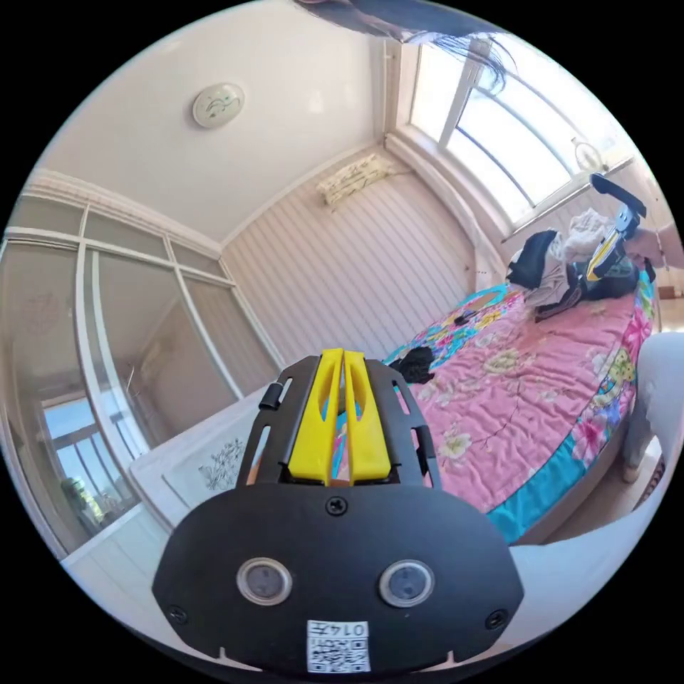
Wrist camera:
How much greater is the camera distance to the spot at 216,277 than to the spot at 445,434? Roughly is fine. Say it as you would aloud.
one hundred eighty-six centimetres

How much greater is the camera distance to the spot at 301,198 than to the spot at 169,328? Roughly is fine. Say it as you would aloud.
one hundred nineteen centimetres

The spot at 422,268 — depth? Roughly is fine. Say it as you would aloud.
two hundred forty-nine centimetres

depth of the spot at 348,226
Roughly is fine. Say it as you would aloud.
two hundred fifty-six centimetres

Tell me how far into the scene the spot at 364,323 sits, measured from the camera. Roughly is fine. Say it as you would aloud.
two hundred sixty-seven centimetres

